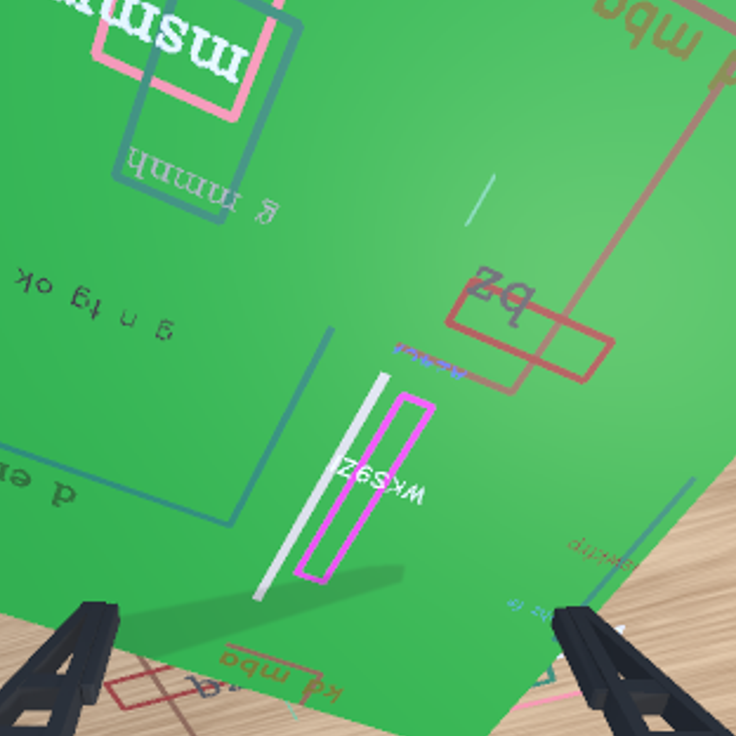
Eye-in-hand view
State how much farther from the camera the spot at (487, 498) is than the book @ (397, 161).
3.1 cm

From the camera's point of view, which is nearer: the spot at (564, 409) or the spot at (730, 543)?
the spot at (564, 409)

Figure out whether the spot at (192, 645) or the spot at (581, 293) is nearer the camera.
the spot at (581, 293)

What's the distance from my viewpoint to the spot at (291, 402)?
11.9 cm

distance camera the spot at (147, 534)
13.0 cm

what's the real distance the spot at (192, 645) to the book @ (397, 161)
11.0 cm

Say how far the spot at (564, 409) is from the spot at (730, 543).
8.8 cm

